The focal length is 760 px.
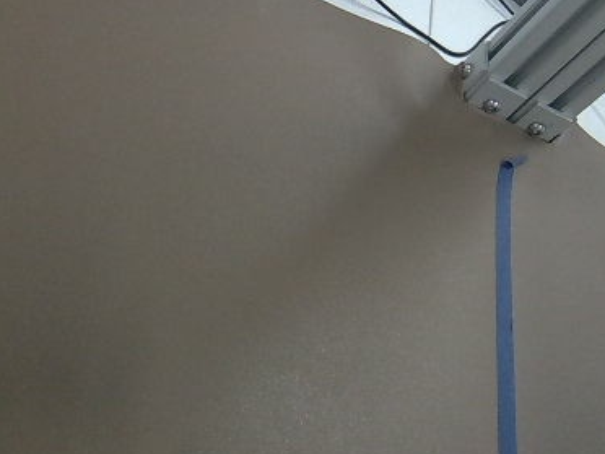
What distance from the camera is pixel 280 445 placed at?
11.07 inches

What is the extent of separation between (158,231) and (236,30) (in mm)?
129

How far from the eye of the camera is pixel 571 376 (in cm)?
36.6

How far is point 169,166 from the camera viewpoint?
1.053ft

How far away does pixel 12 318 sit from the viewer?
10.28 inches

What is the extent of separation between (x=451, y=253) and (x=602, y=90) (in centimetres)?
13.1

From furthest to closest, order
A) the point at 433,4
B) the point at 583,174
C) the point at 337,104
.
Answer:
the point at 433,4, the point at 583,174, the point at 337,104

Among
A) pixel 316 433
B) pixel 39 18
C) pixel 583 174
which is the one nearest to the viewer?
pixel 316 433

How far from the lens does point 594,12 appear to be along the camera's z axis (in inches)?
14.48

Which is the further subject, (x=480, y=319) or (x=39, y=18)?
(x=480, y=319)

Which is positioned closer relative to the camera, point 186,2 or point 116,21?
point 116,21

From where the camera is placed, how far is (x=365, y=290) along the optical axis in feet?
1.098

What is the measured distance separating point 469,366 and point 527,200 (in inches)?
4.74

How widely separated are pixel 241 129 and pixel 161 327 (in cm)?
10.8

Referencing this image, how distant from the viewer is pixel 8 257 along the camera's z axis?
27.1 cm

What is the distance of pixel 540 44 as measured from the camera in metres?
0.390

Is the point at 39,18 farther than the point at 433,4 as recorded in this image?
No

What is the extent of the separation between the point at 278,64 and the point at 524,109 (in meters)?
0.148

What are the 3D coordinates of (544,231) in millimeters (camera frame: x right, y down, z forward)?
(133, 3, 411)

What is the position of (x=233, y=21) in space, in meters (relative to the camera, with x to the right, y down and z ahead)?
(-0.035, -0.104, 0.382)

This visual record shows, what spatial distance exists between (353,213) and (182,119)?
3.51 inches

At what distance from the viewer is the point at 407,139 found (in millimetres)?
397

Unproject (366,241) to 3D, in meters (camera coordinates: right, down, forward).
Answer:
(0.030, 0.007, 0.349)
